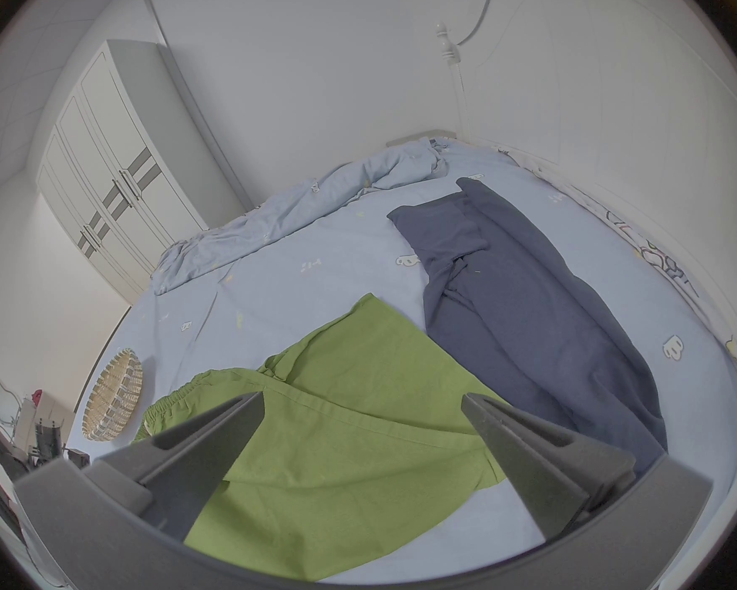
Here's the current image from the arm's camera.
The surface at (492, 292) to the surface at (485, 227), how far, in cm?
16.8 cm
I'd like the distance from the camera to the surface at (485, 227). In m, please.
0.378 m
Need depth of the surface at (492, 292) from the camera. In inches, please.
10.9 in
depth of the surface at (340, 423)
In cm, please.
21.8 cm
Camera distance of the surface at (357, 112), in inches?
45.6 in
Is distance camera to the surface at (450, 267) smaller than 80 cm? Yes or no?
yes
